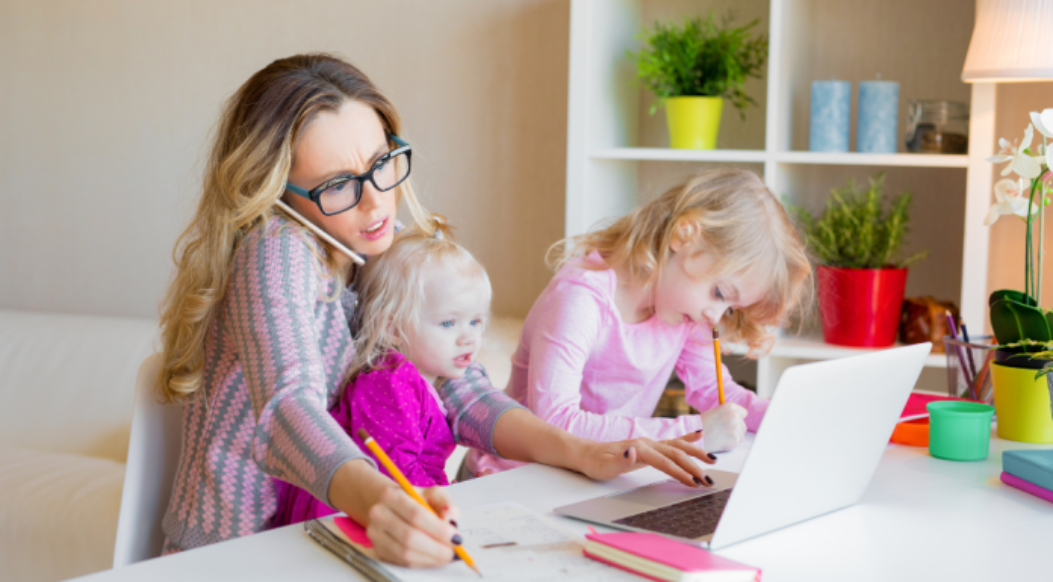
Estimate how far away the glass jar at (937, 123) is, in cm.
205.7
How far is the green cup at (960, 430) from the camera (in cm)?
115.5
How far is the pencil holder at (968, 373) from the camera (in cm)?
135.0
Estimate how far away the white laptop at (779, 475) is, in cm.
88.8
